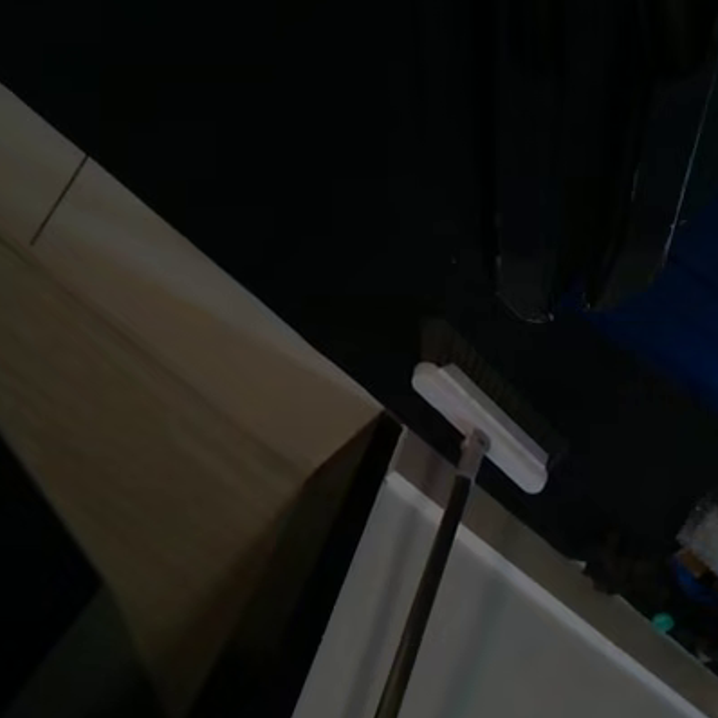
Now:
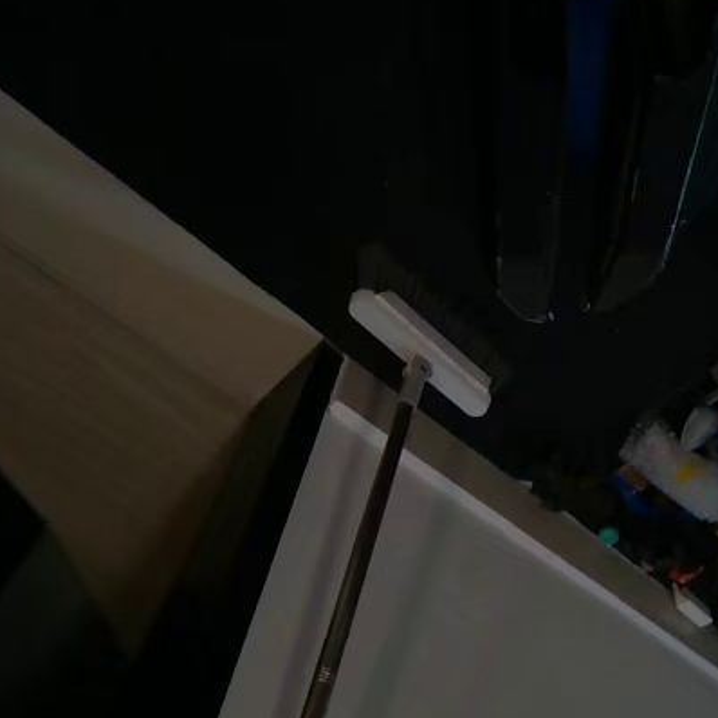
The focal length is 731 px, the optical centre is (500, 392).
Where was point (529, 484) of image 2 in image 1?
[583, 564]
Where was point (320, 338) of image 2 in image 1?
[380, 408]
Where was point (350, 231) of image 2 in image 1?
[416, 306]
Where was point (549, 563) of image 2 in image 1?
[601, 649]
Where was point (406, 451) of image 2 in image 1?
[462, 526]
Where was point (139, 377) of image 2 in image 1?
[204, 441]
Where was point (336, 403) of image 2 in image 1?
[393, 473]
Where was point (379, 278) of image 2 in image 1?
[442, 352]
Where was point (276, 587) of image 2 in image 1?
[326, 661]
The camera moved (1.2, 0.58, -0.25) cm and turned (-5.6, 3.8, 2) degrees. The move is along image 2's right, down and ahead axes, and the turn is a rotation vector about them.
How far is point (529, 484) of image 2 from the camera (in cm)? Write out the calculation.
Match in image 1: (583, 564)
Lens distortion: small
Corrected for the turn = (583, 564) rotated by (5.6, -3.8, -2) degrees = (538, 487)
Parallax in x = 538 − 529 = 9 px, too small to triangulate
Depth ≈ 105.0 cm
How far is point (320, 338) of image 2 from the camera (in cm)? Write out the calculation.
Match in image 1: (380, 408)
Lens distortion: small
Corrected for the turn = (380, 408) rotated by (5.6, -3.8, -2) degrees = (329, 341)
Parallax in x = 329 − 320 = 9 px, too small to triangulate
Depth ≈ 92.9 cm
